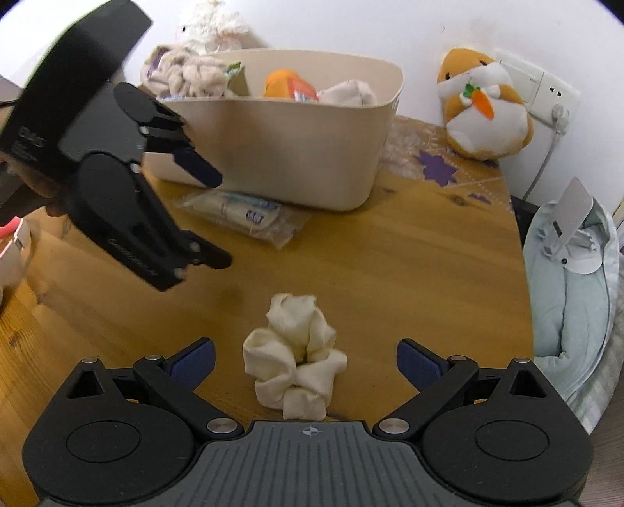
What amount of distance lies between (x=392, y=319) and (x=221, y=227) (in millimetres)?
173

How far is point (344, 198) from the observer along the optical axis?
0.833ft

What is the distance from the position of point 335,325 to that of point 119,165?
0.567 ft

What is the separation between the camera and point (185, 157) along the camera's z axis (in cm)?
19.5

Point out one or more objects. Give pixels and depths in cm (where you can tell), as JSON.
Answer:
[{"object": "beige bin", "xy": [281, 156], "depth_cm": 22.5}, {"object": "crumpled cream cloth", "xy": [295, 357], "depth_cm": 16.9}, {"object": "carrot", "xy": [484, 105], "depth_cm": 28.0}, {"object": "pale blue cushion", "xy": [569, 296]}]

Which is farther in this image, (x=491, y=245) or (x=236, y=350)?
(x=491, y=245)

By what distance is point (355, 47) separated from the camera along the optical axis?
0.358m

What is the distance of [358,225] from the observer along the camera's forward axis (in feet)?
0.880

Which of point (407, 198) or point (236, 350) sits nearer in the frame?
point (236, 350)

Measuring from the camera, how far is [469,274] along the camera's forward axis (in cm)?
23.6

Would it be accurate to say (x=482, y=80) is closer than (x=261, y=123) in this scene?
No

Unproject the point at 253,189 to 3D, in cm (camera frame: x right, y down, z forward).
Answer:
(-5.3, -7.9, 26.7)

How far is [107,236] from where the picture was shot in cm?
10.5

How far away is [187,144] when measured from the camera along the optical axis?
0.610 ft

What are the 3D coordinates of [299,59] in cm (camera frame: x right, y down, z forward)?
(-1.3, -28.3, 31.1)

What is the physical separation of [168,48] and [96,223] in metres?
0.256

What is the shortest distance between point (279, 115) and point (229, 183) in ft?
0.335

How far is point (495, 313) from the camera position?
211 mm
